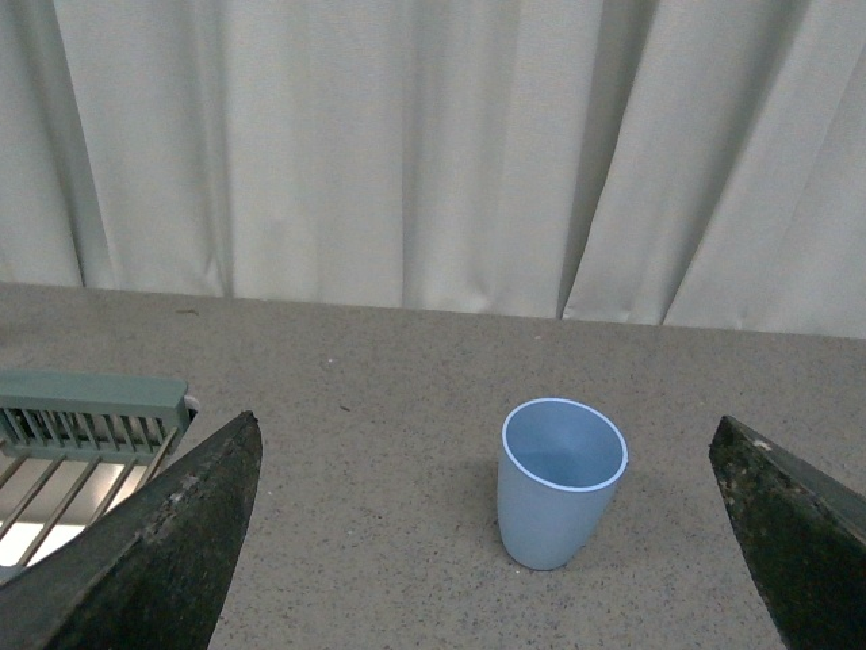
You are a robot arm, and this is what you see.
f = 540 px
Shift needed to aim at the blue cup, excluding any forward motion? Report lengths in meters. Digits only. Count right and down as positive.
+0.086, +0.205
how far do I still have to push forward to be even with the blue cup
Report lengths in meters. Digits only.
0.215
